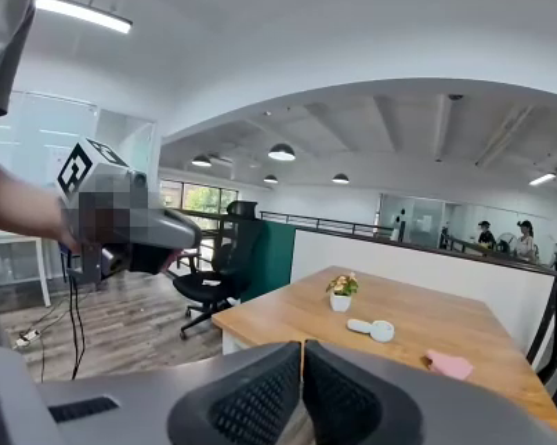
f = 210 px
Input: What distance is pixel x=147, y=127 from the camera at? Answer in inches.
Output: 120
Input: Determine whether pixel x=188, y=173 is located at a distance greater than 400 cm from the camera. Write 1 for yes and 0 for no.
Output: 1
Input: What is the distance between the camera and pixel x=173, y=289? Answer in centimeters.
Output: 247
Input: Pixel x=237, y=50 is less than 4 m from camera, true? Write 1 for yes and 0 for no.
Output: 1
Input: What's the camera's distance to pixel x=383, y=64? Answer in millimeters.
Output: 1263
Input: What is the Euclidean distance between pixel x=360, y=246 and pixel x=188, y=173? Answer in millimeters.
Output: 5230
